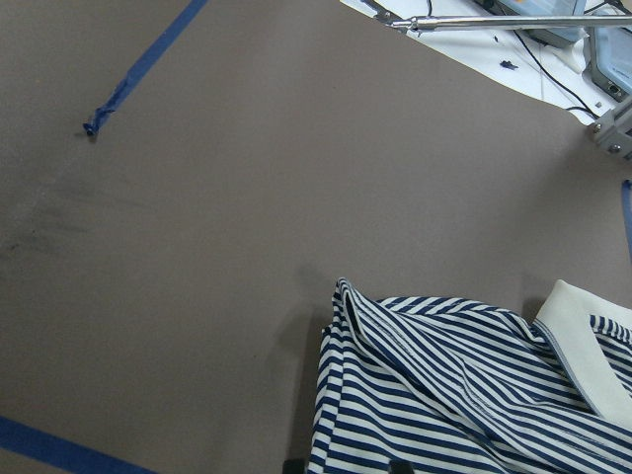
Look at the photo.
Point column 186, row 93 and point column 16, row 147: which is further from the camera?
The more distant is point column 186, row 93.
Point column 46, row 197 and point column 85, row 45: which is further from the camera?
The more distant is point column 85, row 45.
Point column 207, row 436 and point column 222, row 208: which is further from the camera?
The more distant is point column 222, row 208.
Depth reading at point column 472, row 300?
It's roughly 0.288 m from the lens.
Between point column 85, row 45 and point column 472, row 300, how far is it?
0.293 m or so.
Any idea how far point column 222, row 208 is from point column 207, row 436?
Around 0.122 m, point to point.
